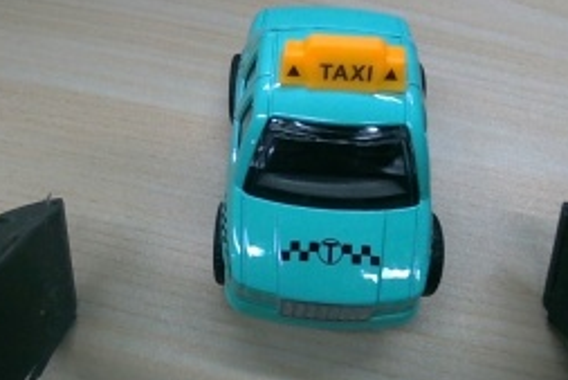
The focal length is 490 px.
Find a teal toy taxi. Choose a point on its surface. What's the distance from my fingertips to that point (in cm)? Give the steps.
Where the fingertips would meet: at (302, 212), depth ≈ 11.2 cm
Teal toy taxi: at (328, 234), depth ≈ 7.9 cm
Forward = object depth - fingertip depth = 7.9 - 11.2 = -3.3 cm
Right of the fingertips ≈ 0.2 cm
Down from the fingertips ≈ 0.2 cm
Total distance = sqrt(forward^2 + right^2 + down^2) = sqrt((-3.3)^2 + 0.2^2 + 0.2^2) = 3.3 cm
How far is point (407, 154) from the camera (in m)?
0.080
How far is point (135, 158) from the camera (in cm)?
11.4
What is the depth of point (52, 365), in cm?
9.4
